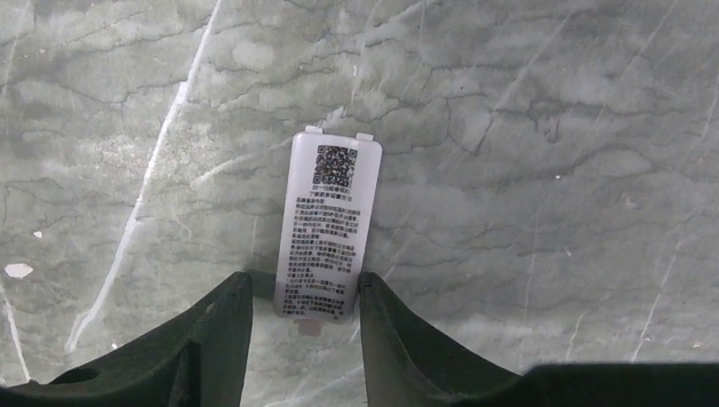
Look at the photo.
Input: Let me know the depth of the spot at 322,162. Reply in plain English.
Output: Somewhere near 134 mm.
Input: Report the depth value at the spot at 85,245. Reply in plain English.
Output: Approximately 141 mm.
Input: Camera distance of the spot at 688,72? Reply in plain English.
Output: Close to 134 mm.
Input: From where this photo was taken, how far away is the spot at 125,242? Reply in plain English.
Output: Depth: 142 mm.
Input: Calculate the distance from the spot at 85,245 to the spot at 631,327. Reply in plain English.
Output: Approximately 175 mm.
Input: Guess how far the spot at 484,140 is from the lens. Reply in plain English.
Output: Looks like 137 mm.
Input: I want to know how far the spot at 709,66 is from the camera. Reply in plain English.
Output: About 134 mm.
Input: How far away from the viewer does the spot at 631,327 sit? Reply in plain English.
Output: It's 167 mm away.
